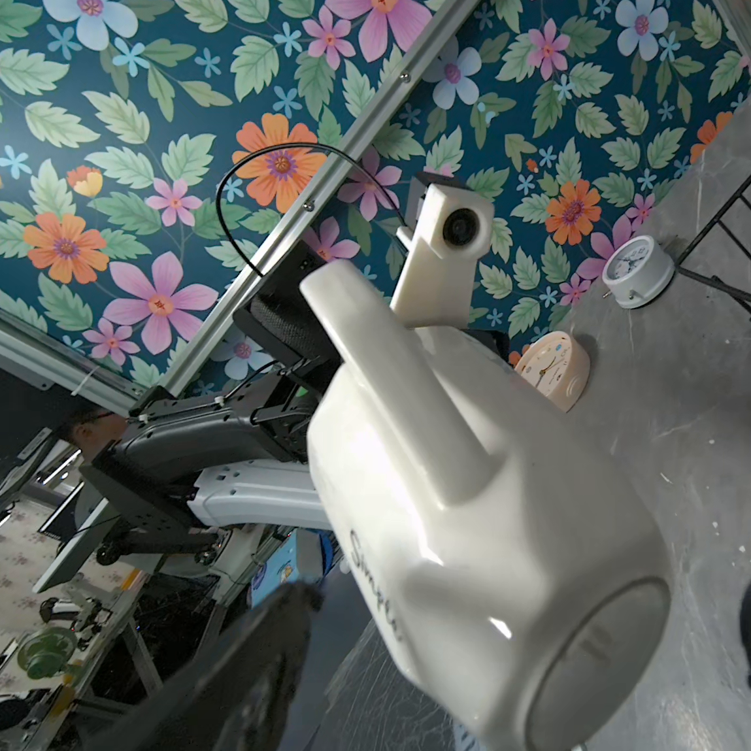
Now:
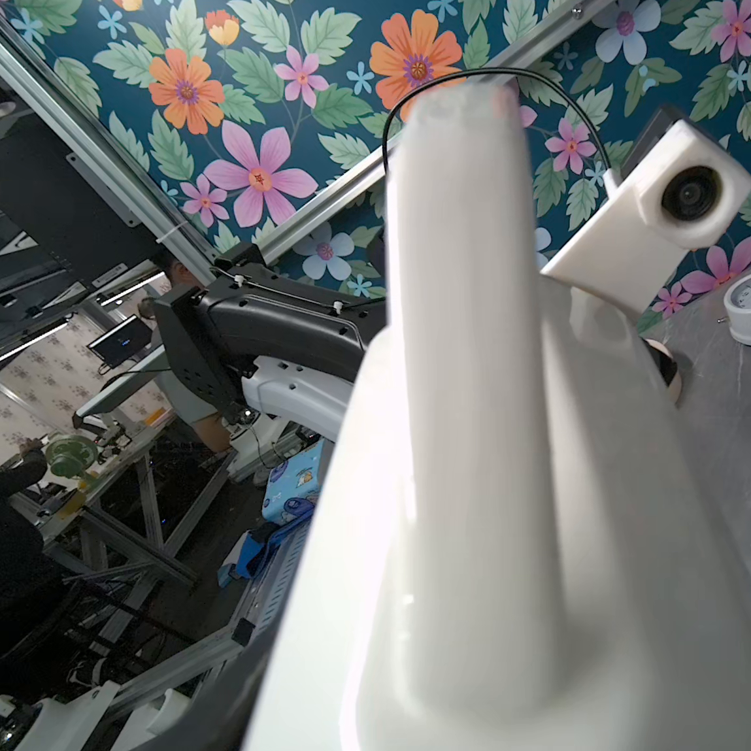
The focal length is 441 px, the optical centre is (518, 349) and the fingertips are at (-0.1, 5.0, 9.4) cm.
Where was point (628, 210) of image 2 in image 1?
[425, 253]
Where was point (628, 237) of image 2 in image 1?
[433, 270]
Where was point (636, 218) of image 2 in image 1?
[433, 256]
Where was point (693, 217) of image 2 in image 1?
[468, 241]
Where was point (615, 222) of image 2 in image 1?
[420, 264]
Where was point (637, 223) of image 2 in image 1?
[435, 259]
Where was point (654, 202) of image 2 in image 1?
[439, 241]
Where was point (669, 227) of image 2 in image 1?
[456, 253]
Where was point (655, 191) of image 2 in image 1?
[436, 234]
